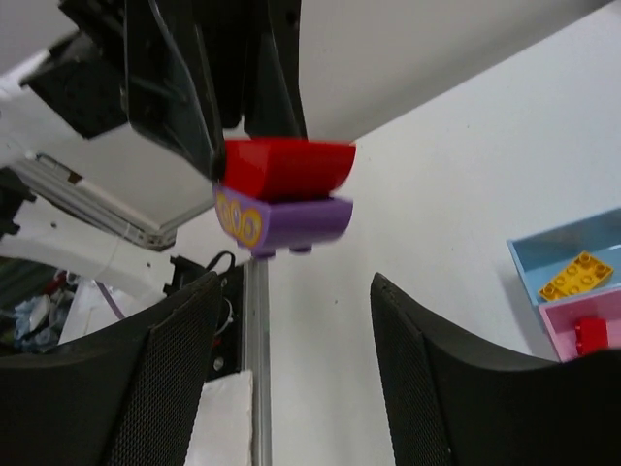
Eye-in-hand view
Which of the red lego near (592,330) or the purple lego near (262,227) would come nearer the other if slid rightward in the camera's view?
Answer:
the purple lego
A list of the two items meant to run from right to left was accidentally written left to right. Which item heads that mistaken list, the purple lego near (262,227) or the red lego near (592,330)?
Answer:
the purple lego
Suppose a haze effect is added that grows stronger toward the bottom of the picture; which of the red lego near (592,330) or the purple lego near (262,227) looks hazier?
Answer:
the red lego
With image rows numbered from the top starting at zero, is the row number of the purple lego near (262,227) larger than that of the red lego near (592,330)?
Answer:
no
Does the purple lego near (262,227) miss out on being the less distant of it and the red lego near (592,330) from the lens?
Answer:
no
